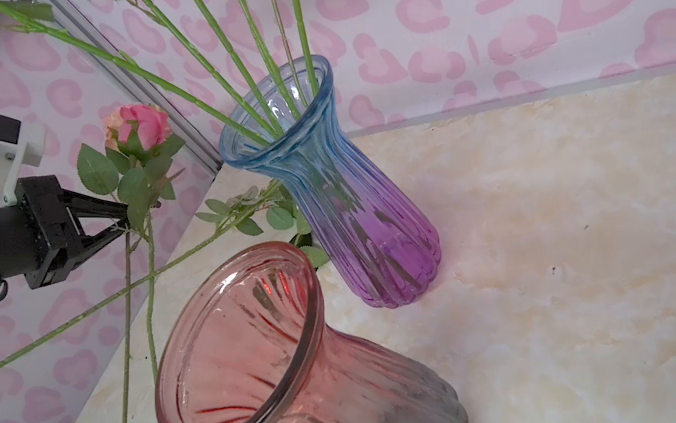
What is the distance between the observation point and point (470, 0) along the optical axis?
1.503 ft

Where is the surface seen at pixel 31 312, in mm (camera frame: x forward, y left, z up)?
(668, 486, -153)

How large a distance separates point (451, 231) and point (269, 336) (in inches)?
10.01

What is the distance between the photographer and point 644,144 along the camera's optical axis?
362mm

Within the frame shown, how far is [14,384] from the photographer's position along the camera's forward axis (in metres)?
0.642

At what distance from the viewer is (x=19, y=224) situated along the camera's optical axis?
0.364 m

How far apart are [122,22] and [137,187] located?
1.244ft

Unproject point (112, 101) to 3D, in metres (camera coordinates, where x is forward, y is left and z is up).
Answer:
(0.781, 0.405, 0.182)

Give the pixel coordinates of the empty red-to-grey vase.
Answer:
(290, 360)

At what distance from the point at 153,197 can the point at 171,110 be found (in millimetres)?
408

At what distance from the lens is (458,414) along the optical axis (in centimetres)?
28.4

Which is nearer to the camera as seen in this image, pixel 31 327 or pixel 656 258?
pixel 656 258

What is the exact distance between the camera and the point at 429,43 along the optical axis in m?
0.515

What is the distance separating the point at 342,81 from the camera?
61.7 cm

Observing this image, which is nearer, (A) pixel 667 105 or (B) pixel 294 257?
(B) pixel 294 257

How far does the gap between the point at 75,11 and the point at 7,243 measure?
51.2 cm

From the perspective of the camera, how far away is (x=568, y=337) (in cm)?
30.2

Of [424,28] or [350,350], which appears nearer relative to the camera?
[350,350]
